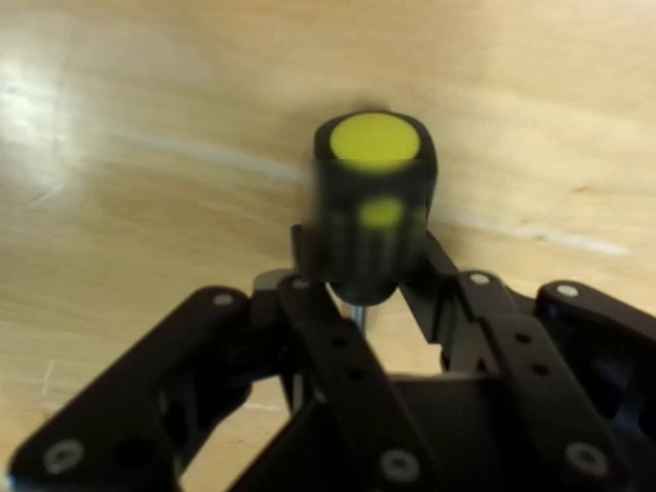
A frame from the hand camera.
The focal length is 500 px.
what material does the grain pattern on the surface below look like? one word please wood
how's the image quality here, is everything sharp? no, the picture is fairly soft and blurry in places.
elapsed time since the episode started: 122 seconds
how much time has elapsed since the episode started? 122 seconds have elapsed since the episode started.
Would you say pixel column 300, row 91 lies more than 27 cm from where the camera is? No.
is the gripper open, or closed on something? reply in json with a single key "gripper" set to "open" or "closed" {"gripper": "closed"}
